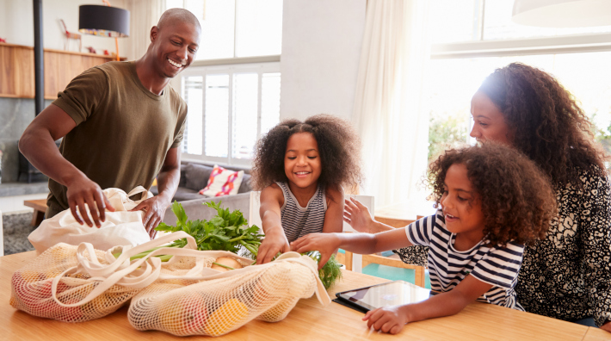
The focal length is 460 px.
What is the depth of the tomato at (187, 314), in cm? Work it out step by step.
Edge pixels: (159, 313), (208, 313)
Actual size ≈ 8.4 cm
Apparent size = 208 - 159 = 49 px
Depth = focal length · actual size / apparent size = 460 · 8.4 / 49 = 78.9 cm
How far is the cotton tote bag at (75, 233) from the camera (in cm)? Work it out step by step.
Edge pixels: (28, 236), (145, 228)
Actual size ≈ 30.4 cm
Apparent size = √((145 - 28)² + (236 - 228)²) = 117 px
Depth = focal length · actual size / apparent size = 460 · 30.4 / 117 = 119.5 cm
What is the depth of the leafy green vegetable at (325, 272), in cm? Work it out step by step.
Edge pixels: (306, 252), (328, 288)
Actual size ≈ 10.1 cm
Apparent size = √((328 - 306)² + (288 - 252)²) = 42 px
Depth = focal length · actual size / apparent size = 460 · 10.1 / 42 = 110.6 cm
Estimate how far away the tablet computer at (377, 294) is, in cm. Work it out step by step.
Edge pixels: (347, 305), (427, 289)
Actual size ≈ 18.7 cm
Apparent size = √((427 - 347)² + (305 - 289)²) = 82 px
Depth = focal length · actual size / apparent size = 460 · 18.7 / 82 = 104.9 cm
